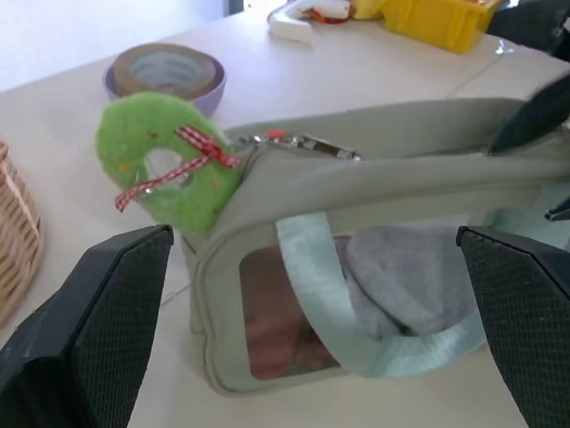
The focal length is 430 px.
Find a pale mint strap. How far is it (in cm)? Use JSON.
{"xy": [307, 249], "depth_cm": 19.4}
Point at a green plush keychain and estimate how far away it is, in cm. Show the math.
Position in the image: (151, 133)
Edges: (97, 136), (238, 183)
Span in the image = sqrt((238 - 97)**2 + (183 - 136)**2) = 149 px
Actual span ~ 6.7 cm
Depth = focal length * actual span / span in the image = 430 * 6.7 / 149 = 19.3 cm
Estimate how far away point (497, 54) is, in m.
0.705
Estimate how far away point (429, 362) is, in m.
0.227
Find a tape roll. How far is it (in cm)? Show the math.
Position in the image: (175, 70)
Edges: (112, 68), (217, 73)
Span in the image = sqrt((217 - 112)**2 + (73 - 68)**2) = 105 px
Actual span ~ 11.1 cm
Depth = focal length * actual span / span in the image = 430 * 11.1 / 105 = 45.5 cm
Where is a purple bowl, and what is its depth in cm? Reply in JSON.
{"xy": [206, 102], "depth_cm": 45.8}
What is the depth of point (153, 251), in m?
0.090
